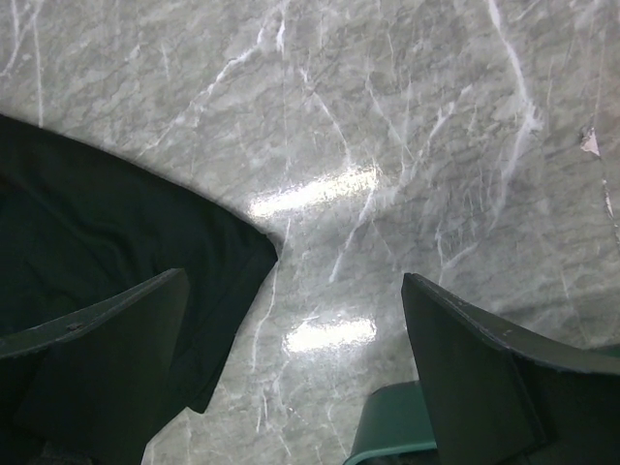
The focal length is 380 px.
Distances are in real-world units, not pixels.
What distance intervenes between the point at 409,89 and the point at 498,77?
58 millimetres

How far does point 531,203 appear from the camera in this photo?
0.839 ft

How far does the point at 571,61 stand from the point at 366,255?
0.183m

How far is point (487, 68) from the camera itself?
0.251 meters

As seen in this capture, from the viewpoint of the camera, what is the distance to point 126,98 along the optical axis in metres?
0.310

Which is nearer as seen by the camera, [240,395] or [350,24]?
[350,24]

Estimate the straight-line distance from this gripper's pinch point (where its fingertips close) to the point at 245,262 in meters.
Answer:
0.137

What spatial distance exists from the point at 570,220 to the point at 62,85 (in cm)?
41.0

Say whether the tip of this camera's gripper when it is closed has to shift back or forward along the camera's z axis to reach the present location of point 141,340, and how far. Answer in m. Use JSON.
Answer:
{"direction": "back", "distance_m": 0.040}

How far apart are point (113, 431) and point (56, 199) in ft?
0.859

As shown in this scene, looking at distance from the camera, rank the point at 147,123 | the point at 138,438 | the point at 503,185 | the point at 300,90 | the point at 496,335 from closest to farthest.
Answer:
the point at 496,335, the point at 138,438, the point at 503,185, the point at 300,90, the point at 147,123

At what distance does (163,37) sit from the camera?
297 mm

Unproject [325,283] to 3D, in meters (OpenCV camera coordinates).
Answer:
(0.013, 0.037, 0.294)

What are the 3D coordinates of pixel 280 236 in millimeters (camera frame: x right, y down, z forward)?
(-22, 1, 297)

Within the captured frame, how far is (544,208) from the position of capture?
0.834 feet

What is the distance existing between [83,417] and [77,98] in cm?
32.2

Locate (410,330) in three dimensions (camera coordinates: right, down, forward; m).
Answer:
(0.037, 0.035, 0.138)

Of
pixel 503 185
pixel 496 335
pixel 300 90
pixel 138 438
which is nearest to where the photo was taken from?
pixel 496 335

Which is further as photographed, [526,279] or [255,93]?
[255,93]

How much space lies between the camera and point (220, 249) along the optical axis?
0.932 ft

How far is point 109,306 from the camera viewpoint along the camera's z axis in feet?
0.331

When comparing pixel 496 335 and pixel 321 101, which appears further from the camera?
pixel 321 101

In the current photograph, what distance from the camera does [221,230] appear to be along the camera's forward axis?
0.936ft

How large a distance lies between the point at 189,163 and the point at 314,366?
7.58 inches

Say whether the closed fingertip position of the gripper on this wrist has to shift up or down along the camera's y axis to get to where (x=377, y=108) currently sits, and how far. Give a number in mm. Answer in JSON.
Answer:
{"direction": "up", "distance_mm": 108}

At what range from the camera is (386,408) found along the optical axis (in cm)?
25.7

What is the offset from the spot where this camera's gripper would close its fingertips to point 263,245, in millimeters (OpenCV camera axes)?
(-28, -10, 131)
